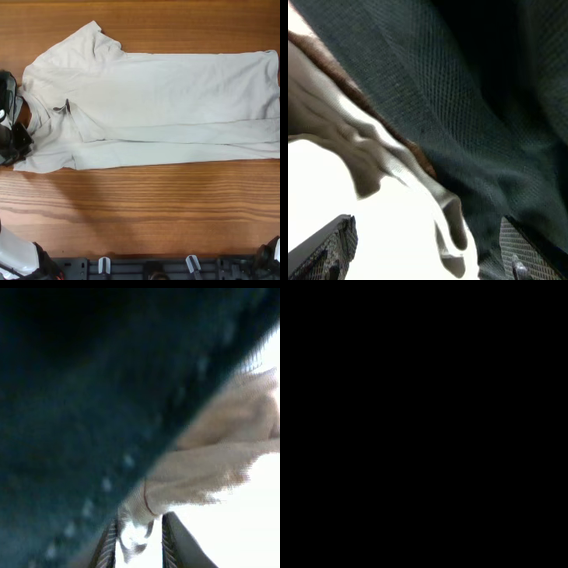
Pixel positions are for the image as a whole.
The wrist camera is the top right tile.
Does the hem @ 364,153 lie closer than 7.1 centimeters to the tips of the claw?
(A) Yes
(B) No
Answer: A
